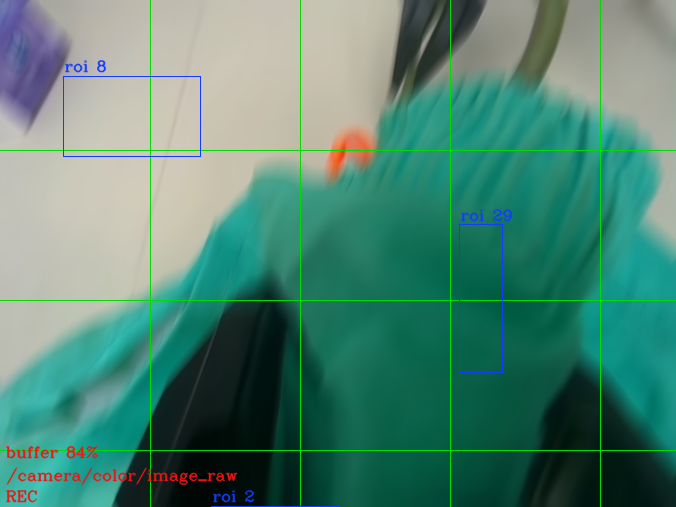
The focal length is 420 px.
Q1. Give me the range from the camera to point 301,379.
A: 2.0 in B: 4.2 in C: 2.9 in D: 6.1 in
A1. C

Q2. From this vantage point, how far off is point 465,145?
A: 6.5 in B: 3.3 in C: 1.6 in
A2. B

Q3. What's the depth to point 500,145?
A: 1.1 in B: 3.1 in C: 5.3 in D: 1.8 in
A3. B

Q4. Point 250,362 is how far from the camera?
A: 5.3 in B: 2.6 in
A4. B

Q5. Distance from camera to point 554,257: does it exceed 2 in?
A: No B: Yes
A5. B

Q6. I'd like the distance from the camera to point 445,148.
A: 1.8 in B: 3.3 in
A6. B

